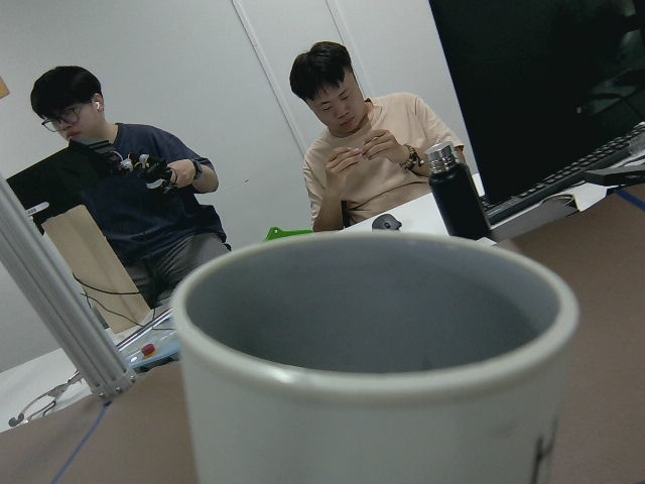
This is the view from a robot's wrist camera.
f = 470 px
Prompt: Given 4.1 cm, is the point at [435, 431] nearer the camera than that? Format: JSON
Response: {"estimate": false}

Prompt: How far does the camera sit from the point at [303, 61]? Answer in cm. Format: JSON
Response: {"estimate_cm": 140.6}

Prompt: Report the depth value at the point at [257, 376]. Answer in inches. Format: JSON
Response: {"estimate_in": 2.7}

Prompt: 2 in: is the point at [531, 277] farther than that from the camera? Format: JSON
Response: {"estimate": true}

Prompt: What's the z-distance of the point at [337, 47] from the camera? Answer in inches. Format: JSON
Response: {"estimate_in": 55.6}

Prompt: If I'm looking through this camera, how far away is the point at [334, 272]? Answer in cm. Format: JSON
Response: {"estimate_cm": 13.2}

